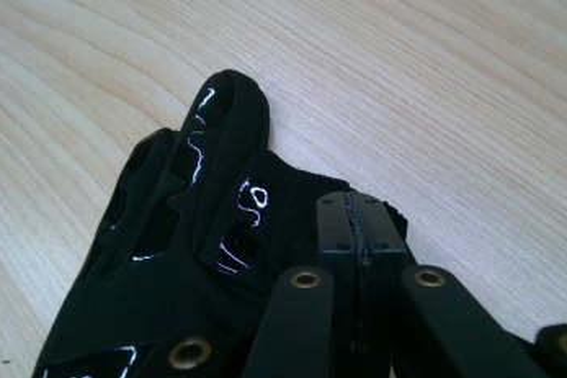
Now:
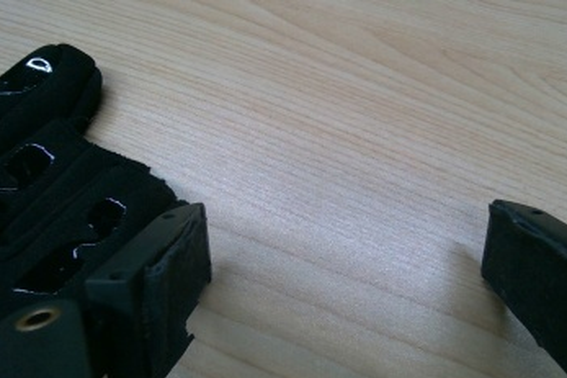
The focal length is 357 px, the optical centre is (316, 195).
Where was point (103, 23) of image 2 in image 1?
[446, 95]
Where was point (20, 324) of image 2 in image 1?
on the gripper
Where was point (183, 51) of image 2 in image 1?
[542, 163]
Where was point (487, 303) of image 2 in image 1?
out of view
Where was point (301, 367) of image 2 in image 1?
out of view
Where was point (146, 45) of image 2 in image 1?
[497, 140]
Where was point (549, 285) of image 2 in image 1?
on the gripper
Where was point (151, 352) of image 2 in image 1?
on the gripper
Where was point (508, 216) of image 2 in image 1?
on the gripper
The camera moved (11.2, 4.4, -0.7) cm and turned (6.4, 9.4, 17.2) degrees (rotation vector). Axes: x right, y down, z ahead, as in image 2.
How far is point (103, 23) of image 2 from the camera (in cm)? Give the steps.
In image 1: (446, 95)
Lens distortion: small
Corrected for the turn = (446, 95) rotated by (-6.4, -9.4, -17.2) degrees = (354, 116)
Shift in x = 354 - 103 = 251 px
Pixels from centre = 354 - 316 = 38 px
Depth = (focal length × move right - pixels from centre × move ahead) / shift = (357 × 11.2 - 38 × (-0.7)) / 251 = (3998.4 - (-26.6)) / 251 = 4025 / 251 = 16.0 cm
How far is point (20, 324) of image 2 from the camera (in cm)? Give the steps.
In image 1: it moves with the camera, so can't triangulate
Depth ≈ 5.3 cm
